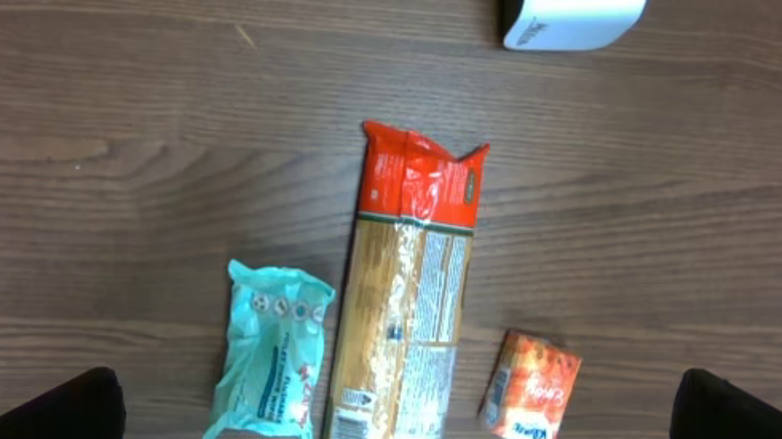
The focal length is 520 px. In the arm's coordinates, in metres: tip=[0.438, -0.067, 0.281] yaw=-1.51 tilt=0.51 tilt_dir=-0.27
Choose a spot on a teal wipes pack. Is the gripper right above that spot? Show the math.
Teal wipes pack: at (283, 299)
Going straight down, the gripper lands at: (318, 269)
Gap right in the image ≈ -0.025 m
Gap up in the image ≈ -0.019 m
Image right, in the arm's axes = (cos(yaw), sin(yaw)) = (cos(-1.51), sin(-1.51)) = (0.061, -0.998)
Image up, in the arm's axes = (-sin(yaw), cos(yaw)) = (0.998, 0.061)
Move = gap right × image right + gap up × image up = -0.025 × (0.061, -0.998) + (-0.019) × (0.998, 0.061) = (-0.020, 0.024) m
New position = tip + move = (0.438, -0.067) + (-0.020, 0.024) = (0.418, -0.043) m
Distance to move = √((-0.020)² + 0.024²) = 0.031 m
Lined up (within 0.02 m)? 0.031 ≥ 0.02, so no
